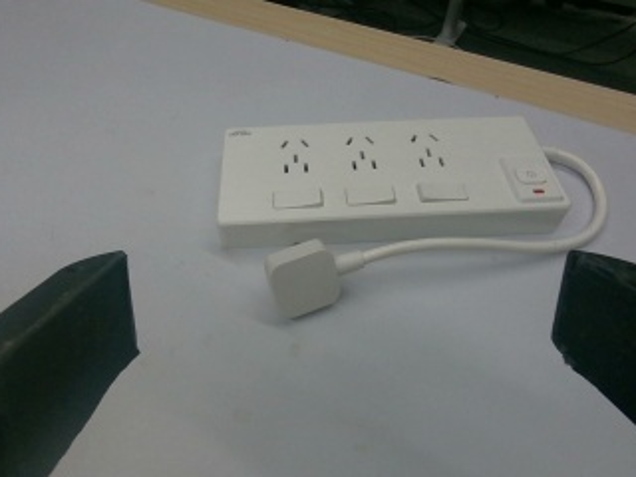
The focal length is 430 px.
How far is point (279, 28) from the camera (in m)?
0.470
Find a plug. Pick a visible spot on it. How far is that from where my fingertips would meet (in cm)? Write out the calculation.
Where the fingertips would meet: pixel (335, 263), depth ~ 11.2 cm
Plug: pixel (303, 275), depth ~ 22.7 cm
Ahead = object depth - fingertip depth = 22.7 - 11.2 = 11.5 cm
Right of the fingertips ~ -0.8 cm
Down from the fingertips ~ 1.3 cm
Distance = sqrt(ahead**2 + right**2 + down**2) = sqrt(11.5**2 + (-0.8)**2 + 1.3**2) = 11.6 cm
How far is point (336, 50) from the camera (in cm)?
44.5
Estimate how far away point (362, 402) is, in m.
0.215
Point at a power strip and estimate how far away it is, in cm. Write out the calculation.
Pixel: (438, 177)
Opposite edges: (221, 188), (553, 174)
Size in pixels = sqrt((553 - 221)**2 + (188 - 174)**2) = 332 px
Real size ~ 20.8 cm
Depth = focal length * real size / size in pixels = 430 * 20.8 / 332 = 26.9 cm
